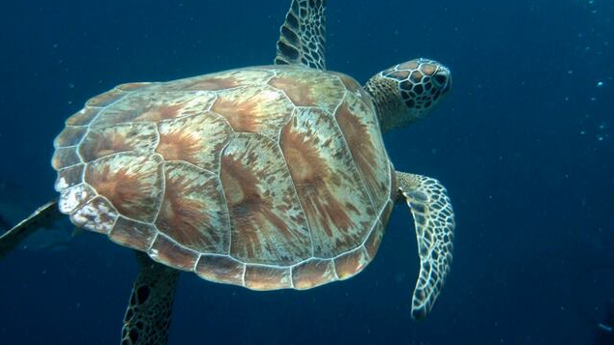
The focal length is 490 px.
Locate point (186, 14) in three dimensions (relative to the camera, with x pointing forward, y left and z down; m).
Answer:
(15.30, 3.83, -4.99)

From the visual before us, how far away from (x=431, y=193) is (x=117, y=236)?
7.45 ft

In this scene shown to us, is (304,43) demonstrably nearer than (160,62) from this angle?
Yes

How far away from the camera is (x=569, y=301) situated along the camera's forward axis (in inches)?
584

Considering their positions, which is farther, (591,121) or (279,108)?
(591,121)

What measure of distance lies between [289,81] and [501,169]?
1368 cm

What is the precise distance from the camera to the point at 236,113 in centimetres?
284

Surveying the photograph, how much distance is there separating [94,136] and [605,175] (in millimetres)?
18718

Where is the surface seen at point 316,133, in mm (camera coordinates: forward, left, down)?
(2995, -59, -239)

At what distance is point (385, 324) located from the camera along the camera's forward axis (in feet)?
41.7

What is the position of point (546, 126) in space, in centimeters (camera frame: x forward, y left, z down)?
(1720, -850, -165)

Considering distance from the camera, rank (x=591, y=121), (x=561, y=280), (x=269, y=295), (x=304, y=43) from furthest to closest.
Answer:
(x=591, y=121)
(x=561, y=280)
(x=269, y=295)
(x=304, y=43)

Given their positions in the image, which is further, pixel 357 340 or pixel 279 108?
pixel 357 340

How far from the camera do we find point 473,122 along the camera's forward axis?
50.6ft

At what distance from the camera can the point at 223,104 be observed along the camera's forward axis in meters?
2.90

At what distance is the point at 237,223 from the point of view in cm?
257

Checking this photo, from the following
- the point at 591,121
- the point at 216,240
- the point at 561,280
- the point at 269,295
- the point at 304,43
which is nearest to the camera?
the point at 216,240

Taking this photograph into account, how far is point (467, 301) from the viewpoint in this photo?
1369cm

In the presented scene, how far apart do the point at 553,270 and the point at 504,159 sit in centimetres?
365

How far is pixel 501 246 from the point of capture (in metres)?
14.9

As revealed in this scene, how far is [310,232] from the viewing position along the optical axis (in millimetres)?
2753

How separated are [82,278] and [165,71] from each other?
5.80m

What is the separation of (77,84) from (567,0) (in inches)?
765
